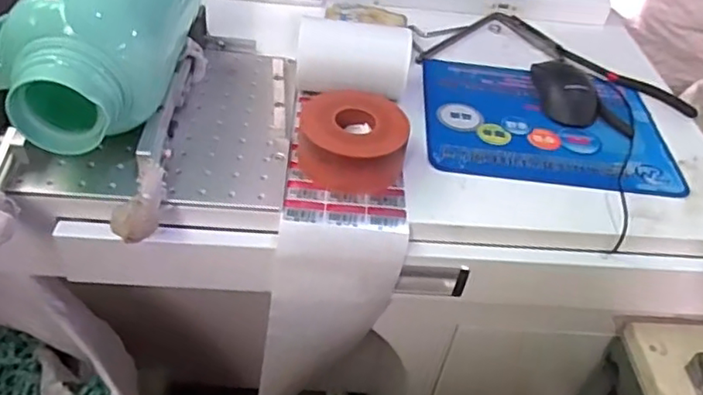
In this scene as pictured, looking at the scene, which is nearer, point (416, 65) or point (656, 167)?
point (656, 167)

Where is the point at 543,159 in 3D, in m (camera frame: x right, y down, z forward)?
(0.191, -0.038, 0.600)

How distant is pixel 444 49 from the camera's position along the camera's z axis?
0.750 metres

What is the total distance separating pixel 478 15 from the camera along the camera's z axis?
81.8 cm

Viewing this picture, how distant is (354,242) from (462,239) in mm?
97

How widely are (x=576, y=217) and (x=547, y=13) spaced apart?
41.0 centimetres

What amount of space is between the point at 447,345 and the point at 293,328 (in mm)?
176

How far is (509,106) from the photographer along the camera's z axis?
26.10 inches

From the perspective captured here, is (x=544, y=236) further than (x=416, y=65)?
No

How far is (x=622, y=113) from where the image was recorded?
0.674m

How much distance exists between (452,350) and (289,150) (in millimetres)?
284

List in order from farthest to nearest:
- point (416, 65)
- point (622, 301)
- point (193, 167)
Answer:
point (416, 65)
point (622, 301)
point (193, 167)

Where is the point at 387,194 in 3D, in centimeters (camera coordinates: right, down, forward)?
(3.2, -0.3, 54.2)

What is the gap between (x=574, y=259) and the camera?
0.549m

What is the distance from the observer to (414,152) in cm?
58.6

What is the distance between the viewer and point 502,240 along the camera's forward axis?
0.539m

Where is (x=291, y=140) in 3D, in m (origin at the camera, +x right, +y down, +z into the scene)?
(-0.058, -0.055, 0.578)

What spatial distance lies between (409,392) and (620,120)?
1.283 feet

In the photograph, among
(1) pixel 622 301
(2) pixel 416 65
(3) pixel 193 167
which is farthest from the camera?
(2) pixel 416 65

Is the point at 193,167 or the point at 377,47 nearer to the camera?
the point at 193,167

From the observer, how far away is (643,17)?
123.4cm

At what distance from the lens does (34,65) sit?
0.441m

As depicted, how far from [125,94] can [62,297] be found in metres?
0.328
